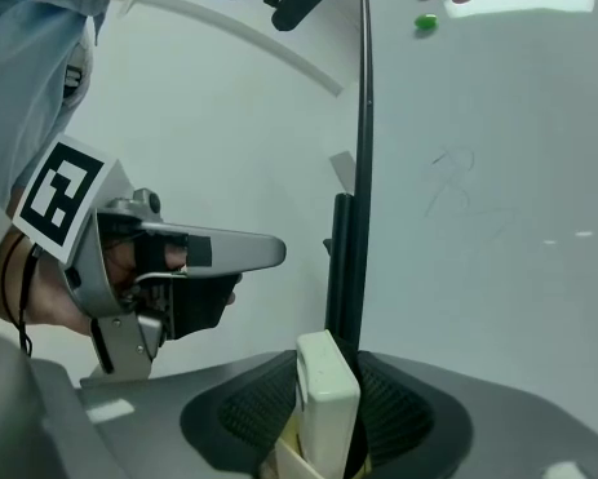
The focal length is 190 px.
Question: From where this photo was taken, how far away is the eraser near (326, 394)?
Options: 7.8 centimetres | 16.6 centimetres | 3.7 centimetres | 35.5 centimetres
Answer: 7.8 centimetres

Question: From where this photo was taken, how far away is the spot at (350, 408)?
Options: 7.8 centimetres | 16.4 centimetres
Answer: 7.8 centimetres

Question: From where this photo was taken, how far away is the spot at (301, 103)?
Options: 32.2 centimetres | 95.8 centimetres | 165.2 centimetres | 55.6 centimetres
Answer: 95.8 centimetres

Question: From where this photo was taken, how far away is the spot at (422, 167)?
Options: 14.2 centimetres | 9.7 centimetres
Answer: 14.2 centimetres

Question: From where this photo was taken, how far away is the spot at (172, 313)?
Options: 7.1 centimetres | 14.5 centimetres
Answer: 14.5 centimetres

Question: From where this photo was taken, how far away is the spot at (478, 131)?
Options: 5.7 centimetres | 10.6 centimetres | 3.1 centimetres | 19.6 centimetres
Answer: 10.6 centimetres

